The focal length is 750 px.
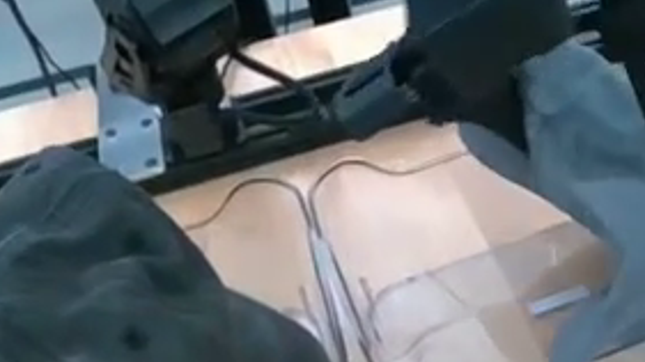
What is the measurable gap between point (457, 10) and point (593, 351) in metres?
0.18

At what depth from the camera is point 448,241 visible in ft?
1.68

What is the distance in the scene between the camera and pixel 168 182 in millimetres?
604

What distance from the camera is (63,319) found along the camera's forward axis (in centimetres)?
31.8

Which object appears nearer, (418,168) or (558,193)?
(558,193)

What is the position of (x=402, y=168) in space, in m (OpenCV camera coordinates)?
(0.063, -0.009, 0.575)

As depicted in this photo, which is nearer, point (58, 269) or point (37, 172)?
point (58, 269)

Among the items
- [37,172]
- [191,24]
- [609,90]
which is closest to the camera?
[609,90]

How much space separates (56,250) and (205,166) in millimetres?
267

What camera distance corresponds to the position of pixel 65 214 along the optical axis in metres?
0.36

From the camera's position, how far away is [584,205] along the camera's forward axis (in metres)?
0.32

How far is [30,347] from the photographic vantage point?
314 millimetres

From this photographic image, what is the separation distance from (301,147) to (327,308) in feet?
0.54

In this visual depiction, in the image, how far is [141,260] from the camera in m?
0.35

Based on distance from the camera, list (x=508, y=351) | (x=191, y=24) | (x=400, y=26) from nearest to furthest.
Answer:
1. (x=508, y=351)
2. (x=191, y=24)
3. (x=400, y=26)

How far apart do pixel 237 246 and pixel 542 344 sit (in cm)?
23.2

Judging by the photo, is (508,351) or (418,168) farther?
(418,168)

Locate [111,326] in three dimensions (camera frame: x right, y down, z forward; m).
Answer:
(-0.086, 0.061, 0.319)

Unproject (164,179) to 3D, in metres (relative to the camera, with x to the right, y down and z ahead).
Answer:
(-0.119, 0.001, 0.602)

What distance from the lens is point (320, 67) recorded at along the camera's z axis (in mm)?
690

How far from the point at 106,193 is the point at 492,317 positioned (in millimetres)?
238

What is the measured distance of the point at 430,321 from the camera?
46.3 cm

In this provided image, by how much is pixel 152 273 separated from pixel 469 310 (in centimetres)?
20.9
